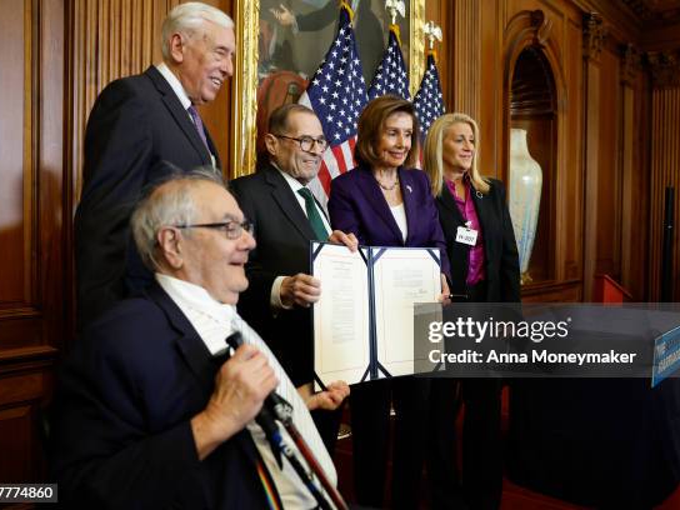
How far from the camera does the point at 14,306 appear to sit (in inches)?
95.7

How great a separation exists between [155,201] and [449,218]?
166 centimetres

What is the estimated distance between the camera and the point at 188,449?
1122mm

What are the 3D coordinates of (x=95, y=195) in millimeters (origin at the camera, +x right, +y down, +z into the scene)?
(-672, -163, 1669)

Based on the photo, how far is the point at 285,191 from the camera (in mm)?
2250

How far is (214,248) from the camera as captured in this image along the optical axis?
133 cm

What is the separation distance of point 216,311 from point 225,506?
0.40 m

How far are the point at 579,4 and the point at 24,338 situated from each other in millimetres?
6876

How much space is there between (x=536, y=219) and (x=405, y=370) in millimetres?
4873

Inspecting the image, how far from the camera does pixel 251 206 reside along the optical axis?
2.16 m

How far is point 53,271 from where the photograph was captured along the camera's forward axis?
2549 mm

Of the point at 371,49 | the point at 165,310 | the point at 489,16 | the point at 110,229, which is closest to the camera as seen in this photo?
the point at 165,310

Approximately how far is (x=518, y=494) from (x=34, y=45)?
288cm

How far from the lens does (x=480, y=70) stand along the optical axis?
5.40m

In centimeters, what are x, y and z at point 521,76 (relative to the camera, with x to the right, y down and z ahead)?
(203, -199, 675)

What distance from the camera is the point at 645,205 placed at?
29.5 feet

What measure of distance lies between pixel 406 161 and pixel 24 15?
1645mm

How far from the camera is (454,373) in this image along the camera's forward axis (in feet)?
8.37

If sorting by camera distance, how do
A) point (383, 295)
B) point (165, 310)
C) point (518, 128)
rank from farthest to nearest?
point (518, 128) > point (383, 295) > point (165, 310)

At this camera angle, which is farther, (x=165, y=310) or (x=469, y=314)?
(x=469, y=314)

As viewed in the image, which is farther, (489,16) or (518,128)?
(518,128)

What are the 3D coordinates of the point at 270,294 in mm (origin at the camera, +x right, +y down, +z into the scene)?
(-234, 133, 2045)

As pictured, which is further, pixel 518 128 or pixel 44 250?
pixel 518 128
